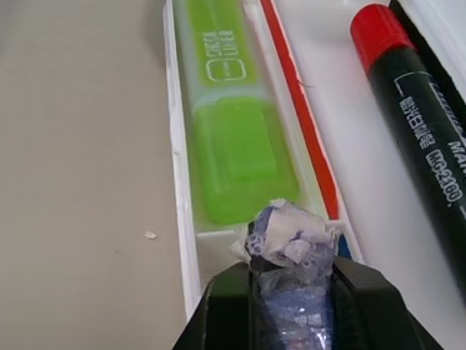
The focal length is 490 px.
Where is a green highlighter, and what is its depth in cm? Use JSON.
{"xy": [240, 161], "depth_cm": 12.9}
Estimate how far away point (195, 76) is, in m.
0.149
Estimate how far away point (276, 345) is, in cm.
8.0
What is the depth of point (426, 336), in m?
0.072
